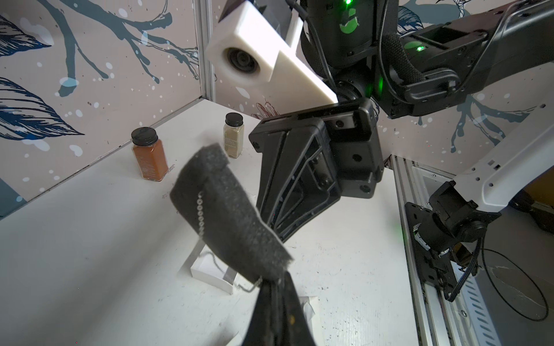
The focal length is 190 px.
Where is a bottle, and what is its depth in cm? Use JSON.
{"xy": [149, 153], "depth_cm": 38.3}
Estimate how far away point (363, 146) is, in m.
0.133
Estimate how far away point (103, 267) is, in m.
0.304
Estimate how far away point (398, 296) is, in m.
0.352
